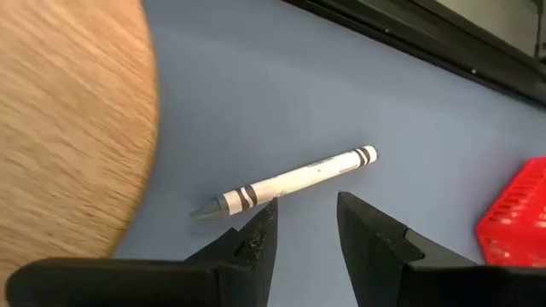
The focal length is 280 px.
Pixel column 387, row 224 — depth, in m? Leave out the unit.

0.07

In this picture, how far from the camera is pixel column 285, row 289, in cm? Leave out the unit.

12

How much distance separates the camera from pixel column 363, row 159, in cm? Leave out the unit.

13

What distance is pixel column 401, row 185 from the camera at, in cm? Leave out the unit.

15

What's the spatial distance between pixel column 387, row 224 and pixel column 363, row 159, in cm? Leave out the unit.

6

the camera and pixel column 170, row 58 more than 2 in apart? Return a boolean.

True

